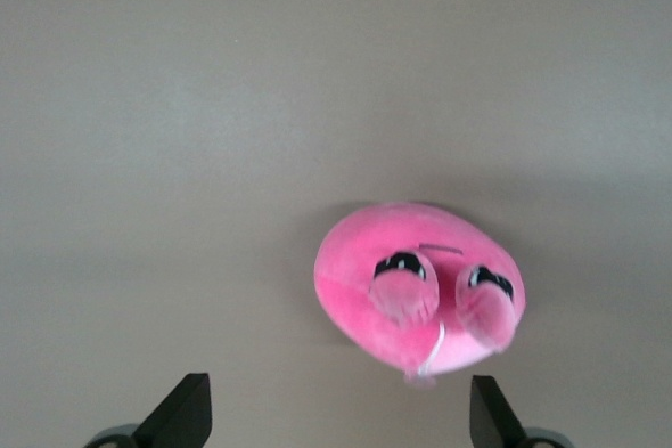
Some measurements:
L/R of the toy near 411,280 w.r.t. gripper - Right
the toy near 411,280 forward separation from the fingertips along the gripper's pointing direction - 5.4 inches
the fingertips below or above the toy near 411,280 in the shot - Below
